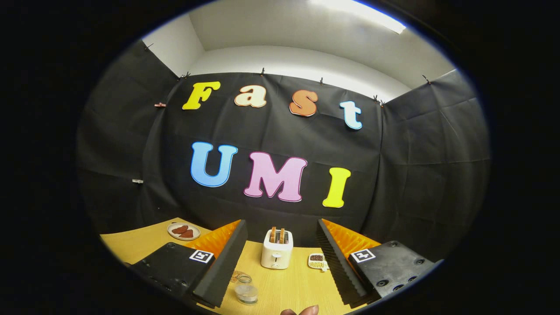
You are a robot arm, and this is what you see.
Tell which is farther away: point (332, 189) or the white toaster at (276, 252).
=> point (332, 189)
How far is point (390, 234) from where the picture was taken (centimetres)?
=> 61.5 cm
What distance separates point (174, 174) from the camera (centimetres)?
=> 79.4 cm
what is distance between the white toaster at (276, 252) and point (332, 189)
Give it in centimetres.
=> 54.3 cm
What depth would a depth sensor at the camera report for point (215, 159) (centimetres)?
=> 81.7 cm
